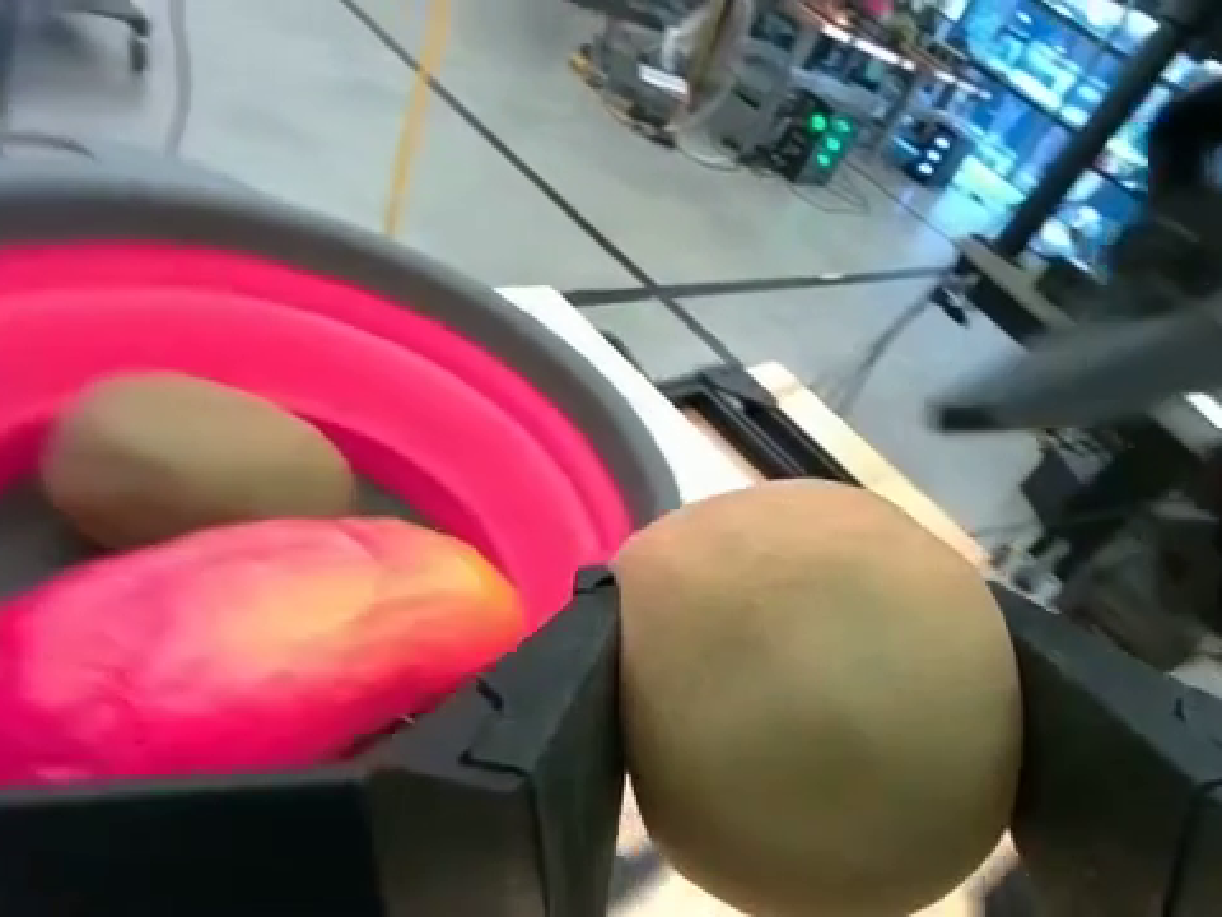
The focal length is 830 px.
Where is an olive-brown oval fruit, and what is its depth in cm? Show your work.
Pixel: (818, 683)
Endpoints: (621, 709), (1015, 690)
Size in pixels = sqrt((1015 - 621)**2 + (709 - 690)**2) = 394 px
Physical size ~ 4.1 cm
Distance from the camera = focal length * physical size / size in pixels = 830 * 4.1 / 394 = 8.6 cm
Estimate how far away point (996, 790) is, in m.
0.08
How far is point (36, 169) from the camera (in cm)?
20.0
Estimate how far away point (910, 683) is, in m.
0.08
